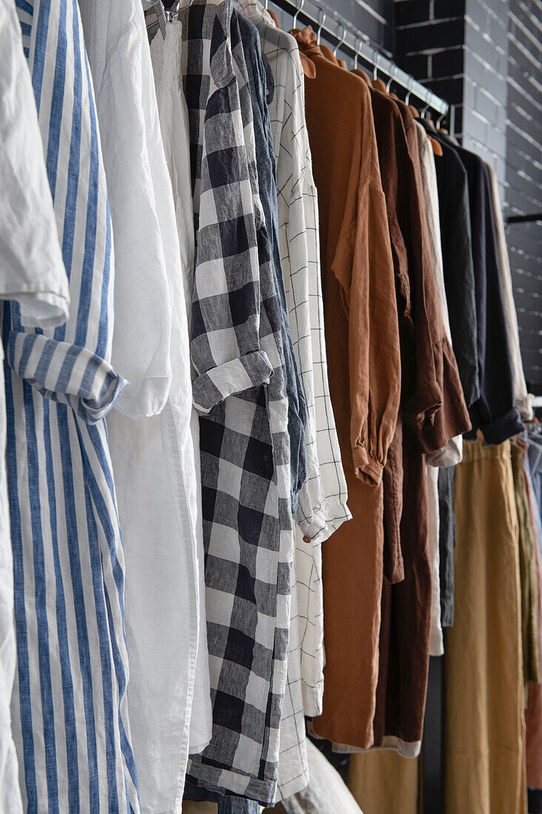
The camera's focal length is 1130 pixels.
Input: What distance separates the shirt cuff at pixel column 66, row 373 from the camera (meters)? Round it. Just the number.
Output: 1.2
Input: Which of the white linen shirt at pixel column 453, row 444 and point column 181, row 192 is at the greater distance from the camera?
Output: white linen shirt at pixel column 453, row 444
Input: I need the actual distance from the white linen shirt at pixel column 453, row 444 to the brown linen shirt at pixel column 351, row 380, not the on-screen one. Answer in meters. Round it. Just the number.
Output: 0.3
